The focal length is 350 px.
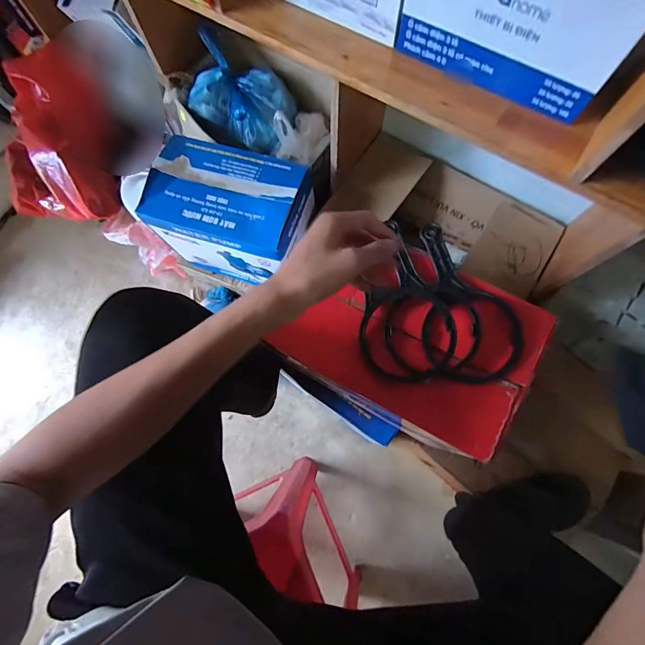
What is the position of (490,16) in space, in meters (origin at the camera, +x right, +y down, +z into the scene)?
(0.213, -0.387, 0.445)

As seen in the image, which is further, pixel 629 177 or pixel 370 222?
pixel 629 177

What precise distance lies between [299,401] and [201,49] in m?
0.95

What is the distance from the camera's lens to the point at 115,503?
404mm

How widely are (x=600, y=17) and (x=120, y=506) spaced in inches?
30.87

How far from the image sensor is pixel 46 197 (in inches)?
42.14

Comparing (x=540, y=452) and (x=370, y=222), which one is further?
(x=540, y=452)

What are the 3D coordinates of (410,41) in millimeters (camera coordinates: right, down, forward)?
(132, -422, 528)

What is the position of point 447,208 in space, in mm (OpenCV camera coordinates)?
(294, -267, 817)

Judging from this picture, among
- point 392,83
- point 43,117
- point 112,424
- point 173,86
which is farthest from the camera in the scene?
point 43,117

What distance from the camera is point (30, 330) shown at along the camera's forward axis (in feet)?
3.98

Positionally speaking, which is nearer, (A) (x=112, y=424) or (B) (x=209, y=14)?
(A) (x=112, y=424)

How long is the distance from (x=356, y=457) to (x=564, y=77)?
3.050ft

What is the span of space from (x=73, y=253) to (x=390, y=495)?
1.32 m

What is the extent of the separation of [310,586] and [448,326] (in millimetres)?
460

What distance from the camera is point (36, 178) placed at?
1052 mm

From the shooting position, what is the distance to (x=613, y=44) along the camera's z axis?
0.40 meters

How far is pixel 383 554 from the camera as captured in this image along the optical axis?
36.11 inches

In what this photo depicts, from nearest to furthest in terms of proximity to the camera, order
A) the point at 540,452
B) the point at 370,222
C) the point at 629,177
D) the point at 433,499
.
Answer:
the point at 370,222 → the point at 629,177 → the point at 540,452 → the point at 433,499

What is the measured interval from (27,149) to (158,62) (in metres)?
0.55

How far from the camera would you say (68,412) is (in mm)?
276

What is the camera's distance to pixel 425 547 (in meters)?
0.89

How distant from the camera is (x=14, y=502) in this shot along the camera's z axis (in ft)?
0.74
